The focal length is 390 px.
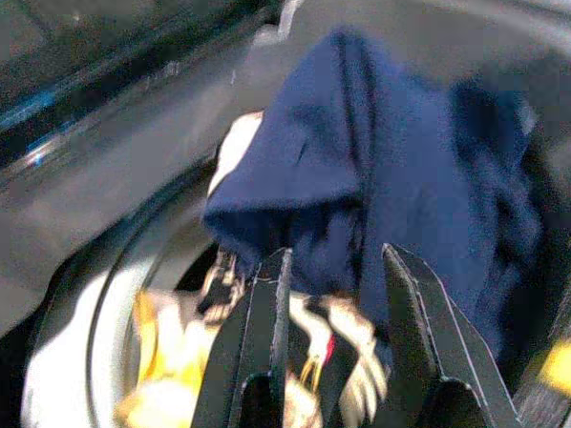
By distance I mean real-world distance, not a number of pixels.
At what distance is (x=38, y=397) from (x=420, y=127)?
300 mm

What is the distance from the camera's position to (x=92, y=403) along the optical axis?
0.277 metres

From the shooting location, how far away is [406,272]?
90 millimetres

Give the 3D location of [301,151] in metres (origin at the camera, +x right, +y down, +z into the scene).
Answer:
(0.008, -0.034, 0.211)

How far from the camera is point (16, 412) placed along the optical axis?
0.260 metres

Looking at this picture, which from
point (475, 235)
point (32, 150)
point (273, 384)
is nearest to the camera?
point (273, 384)

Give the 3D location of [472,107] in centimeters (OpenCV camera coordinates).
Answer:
(10.9, -6.3, 22.6)

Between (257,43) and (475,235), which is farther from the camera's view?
(257,43)

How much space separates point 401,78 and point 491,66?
0.374ft

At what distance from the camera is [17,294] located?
257 millimetres

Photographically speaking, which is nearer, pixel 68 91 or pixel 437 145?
pixel 437 145

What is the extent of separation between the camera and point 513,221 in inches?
7.80

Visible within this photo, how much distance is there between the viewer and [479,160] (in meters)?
0.215

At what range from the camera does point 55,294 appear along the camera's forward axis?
1.043ft

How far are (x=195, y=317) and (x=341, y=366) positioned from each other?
137 millimetres

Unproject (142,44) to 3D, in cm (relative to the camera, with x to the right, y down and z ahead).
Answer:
(-10.3, -12.3, 28.0)

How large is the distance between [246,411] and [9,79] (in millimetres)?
268

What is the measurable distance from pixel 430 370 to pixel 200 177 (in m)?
0.320

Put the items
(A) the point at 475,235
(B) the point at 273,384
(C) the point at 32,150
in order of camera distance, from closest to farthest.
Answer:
(B) the point at 273,384
(A) the point at 475,235
(C) the point at 32,150

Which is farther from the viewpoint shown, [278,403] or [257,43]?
[257,43]

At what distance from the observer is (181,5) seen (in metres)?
0.290

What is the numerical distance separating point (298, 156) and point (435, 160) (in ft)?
0.230

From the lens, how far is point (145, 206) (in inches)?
13.76
